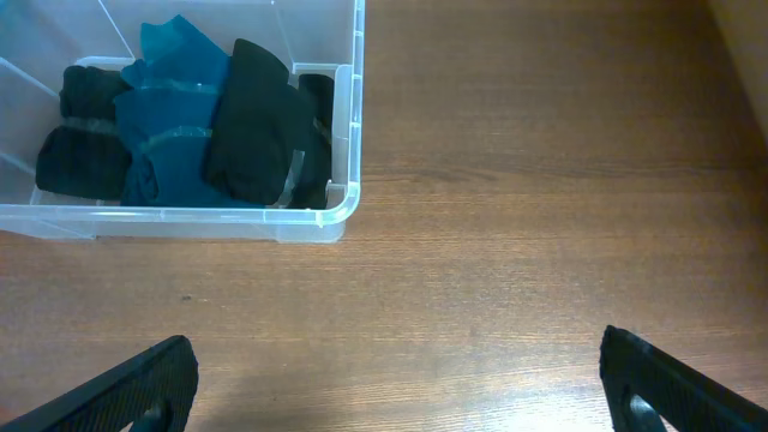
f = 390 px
the black garment at <265, 118> ahead of fingertips along the approach axis ... 12 inches
lateral correction for the black garment at <265, 118> ... Left
